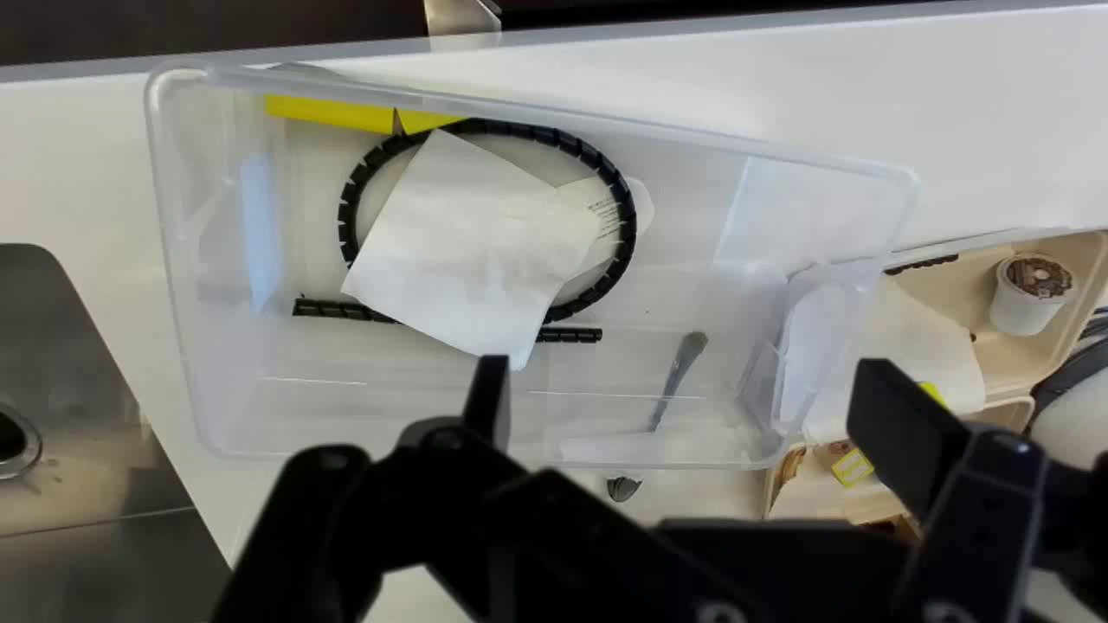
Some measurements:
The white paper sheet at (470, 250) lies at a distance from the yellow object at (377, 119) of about 9.5 cm.
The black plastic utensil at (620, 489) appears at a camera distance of 53.6 cm.
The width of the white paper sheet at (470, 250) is 12.1 cm.
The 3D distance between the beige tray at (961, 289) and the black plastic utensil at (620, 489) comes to 30.9 cm.
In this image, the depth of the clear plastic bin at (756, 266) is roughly 44.6 cm.
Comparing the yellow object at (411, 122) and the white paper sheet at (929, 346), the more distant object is the white paper sheet.
